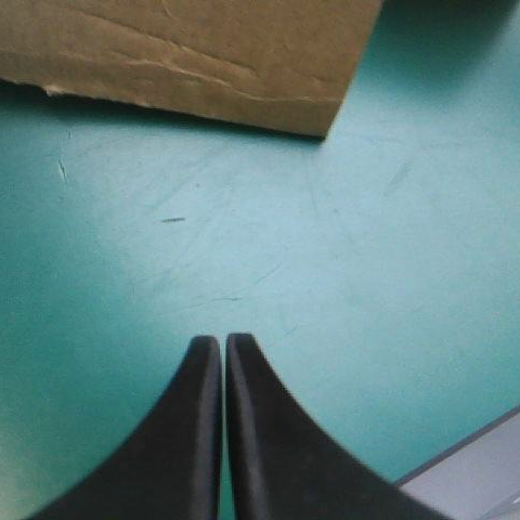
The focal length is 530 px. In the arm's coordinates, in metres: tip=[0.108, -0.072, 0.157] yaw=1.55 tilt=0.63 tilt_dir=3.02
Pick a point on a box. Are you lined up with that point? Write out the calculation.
Box: pixel (148, 49)
Spot straight below the gripper: (208, 377)
Offset right in the picture ≈ -0.021 m
Offset up in the picture ≈ 0.117 m
Picture right, in the arm's axes = (cos(yaw), sin(yaw)) = (cos(1.55), sin(1.55)) = (0.021, 1.000)
Picture up, in the arm's axes = (-sin(yaw), cos(yaw)) = (-1.000, 0.021)
Move = offset right × picture right + offset up × picture up = -0.021 × (0.021, 1.000) + 0.117 × (-1.000, 0.021) = (-0.117, -0.019) m
New position = tip + move = (0.108, -0.072) + (-0.117, -0.019) = (-0.009, -0.091) m
Length of the move = √((-0.117)² + (-0.019)²) = 0.119 m
Lined up (within 0.02 m)? 0.119 ≥ 0.02, so no
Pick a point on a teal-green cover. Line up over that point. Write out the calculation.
Teal-green cover: pixel (94, 249)
Spot straight below the gripper: (208, 377)
Offset right in the picture ≈ -0.044 m
Offset up in the picture ≈ 0.049 m
Picture right, in the arm's axes = (cos(yaw), sin(yaw)) = (cos(1.55), sin(1.55)) = (0.021, 1.000)
Picture up, in the arm's axes = (-sin(yaw), cos(yaw)) = (-1.000, 0.021)
Move = offset right × picture right + offset up × picture up = -0.044 × (0.021, 1.000) + 0.049 × (-1.000, 0.021) = (-0.050, -0.043) m
New position = tip + move = (0.108, -0.072) + (-0.050, -0.043) = (0.058, -0.115) m
Length of the move = √((-0.050)² + (-0.043)²) = 0.066 m
Lined up before the move (within 0.02 m)? 0.066 ≥ 0.02, so no
